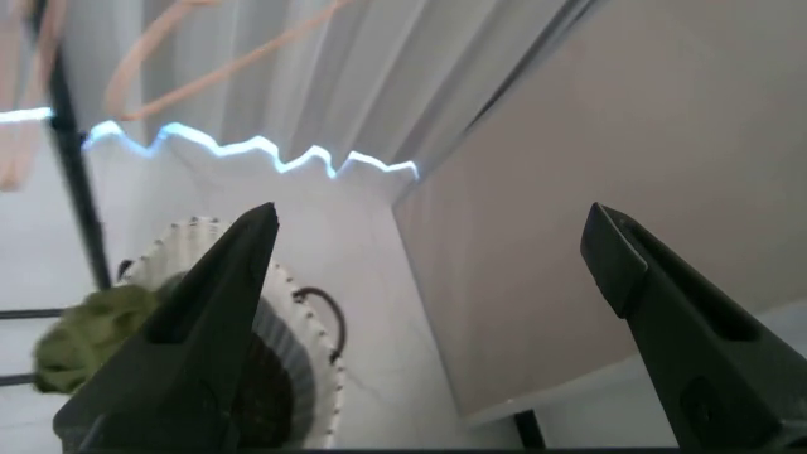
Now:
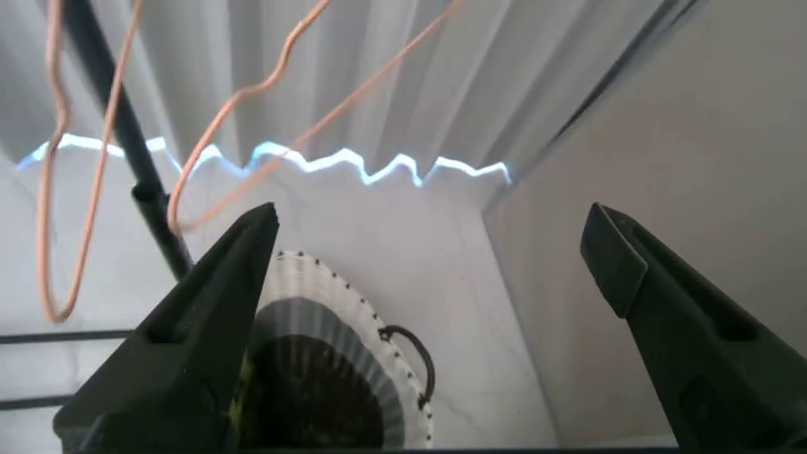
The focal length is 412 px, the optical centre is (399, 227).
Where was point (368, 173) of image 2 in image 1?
[283, 162]
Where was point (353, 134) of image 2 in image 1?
[268, 121]
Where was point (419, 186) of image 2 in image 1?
[333, 178]
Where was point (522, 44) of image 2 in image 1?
[431, 50]
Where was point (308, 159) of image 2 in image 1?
[220, 143]
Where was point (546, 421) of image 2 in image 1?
[447, 395]
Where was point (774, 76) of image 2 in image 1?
[622, 90]
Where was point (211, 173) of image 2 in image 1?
[109, 150]
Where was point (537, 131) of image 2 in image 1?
[443, 133]
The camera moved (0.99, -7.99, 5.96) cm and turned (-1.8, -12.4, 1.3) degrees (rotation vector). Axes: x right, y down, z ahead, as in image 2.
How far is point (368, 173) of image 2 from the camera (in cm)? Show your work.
Match in image 1: (283, 162)
Lens distortion: small
Corrected for the turn = (283, 162) rotated by (1.8, 12.4, -1.3) degrees = (373, 153)
Disparity in y = 153 - 173 = -20 px
Pixels from centre = 153 - 227 = -74 px
Depth = (focal length · move down - pixels from centre · move ahead) / disparity = (412 · (-7.99) - (-74) · 5.96) / (-20) = (-3291.88 - (-441.04)) / (-20) = -2850.84 / (-20) = 142.5 cm
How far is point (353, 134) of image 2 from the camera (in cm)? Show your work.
Match in image 1: (268, 121)
Lens distortion: small
Corrected for the turn = (268, 121) rotated by (1.8, 12.4, -1.3) degrees = (358, 114)
Disparity in y = 114 - 134 = -20 px
Pixels from centre = 114 - 227 = -113 px
Depth = (focal length · move down - pixels from centre · move ahead) / disparity = (412 · (-7.99) - (-113) · 5.96) / (-20) = (-3291.88 - (-673.48)) / (-20) = -2618.4 / (-20) = 130.9 cm
